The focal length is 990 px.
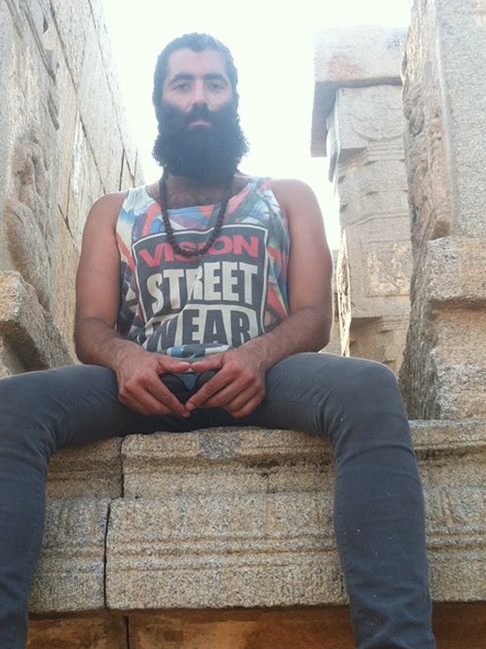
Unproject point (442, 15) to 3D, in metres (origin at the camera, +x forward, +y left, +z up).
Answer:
(3.32, -0.66, 1.03)

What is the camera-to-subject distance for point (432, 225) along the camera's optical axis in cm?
330

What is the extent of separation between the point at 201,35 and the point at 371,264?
170 inches

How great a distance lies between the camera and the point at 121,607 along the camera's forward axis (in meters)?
2.14

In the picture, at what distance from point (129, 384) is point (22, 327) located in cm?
56

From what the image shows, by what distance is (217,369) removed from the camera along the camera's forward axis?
2484mm

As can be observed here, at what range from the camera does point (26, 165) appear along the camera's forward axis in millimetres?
3451

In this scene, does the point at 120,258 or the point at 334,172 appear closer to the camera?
the point at 120,258

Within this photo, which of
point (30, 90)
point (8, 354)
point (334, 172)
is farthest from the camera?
point (334, 172)

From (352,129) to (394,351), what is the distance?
2.08 m

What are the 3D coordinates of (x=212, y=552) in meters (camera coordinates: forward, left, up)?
(2.20, 0.07, -0.51)

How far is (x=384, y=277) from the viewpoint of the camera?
7.25 meters

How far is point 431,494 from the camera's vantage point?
7.70ft

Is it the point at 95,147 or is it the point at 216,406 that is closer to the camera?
the point at 216,406

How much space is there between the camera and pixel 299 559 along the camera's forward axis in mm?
2182

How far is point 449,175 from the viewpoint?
10.3 ft

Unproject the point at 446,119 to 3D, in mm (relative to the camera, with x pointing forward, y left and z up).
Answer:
(3193, -649, 656)

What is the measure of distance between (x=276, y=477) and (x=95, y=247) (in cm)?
96

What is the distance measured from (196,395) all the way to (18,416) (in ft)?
1.52

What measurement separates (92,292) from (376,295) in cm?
453

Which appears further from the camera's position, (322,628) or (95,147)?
(95,147)

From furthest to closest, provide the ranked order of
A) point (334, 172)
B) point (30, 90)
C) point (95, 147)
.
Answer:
point (334, 172)
point (95, 147)
point (30, 90)

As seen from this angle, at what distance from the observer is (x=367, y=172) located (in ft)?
25.4
